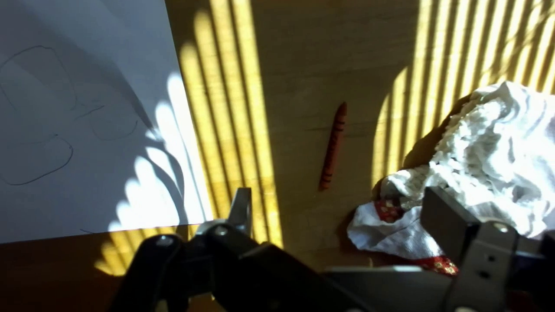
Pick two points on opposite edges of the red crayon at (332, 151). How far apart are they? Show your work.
Actual size ~ 8.8 cm
Opposite edges: (323, 190), (344, 101)
Apparent size = sqrt((344 - 323)**2 + (190 - 101)**2) = 91 px
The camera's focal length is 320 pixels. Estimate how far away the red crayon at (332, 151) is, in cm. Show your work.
Depth = focal length * actual size / apparent size = 320 * 8.8 / 91 = 30.9 cm
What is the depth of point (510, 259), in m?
0.09
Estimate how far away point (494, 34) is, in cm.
25.7
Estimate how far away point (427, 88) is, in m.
0.27
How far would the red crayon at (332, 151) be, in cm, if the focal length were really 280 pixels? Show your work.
Depth = focal length * actual size / apparent size = 280 * 8.8 / 91 = 27.1 cm
